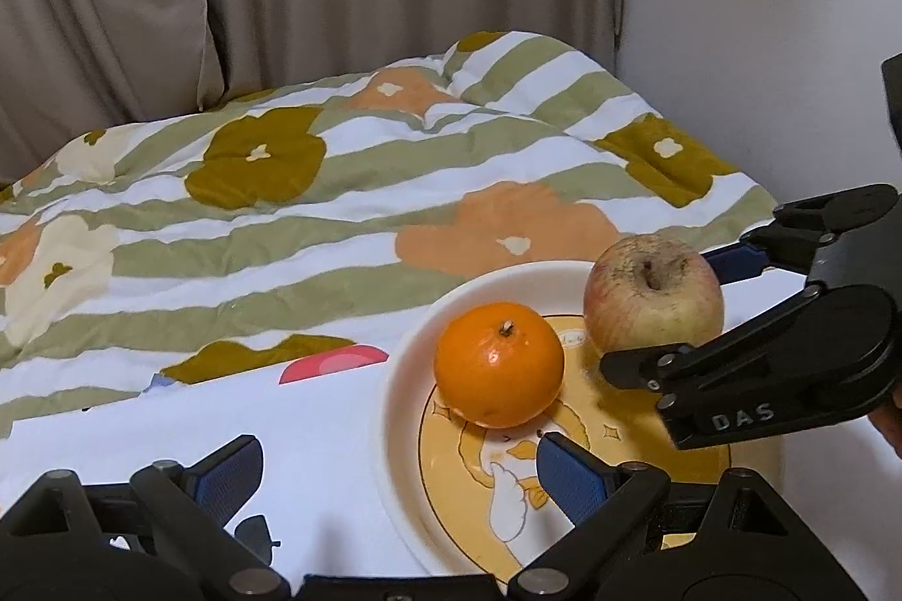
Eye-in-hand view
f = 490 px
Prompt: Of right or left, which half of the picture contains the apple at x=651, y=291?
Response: right

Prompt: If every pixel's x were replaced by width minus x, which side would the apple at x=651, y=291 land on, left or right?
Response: left

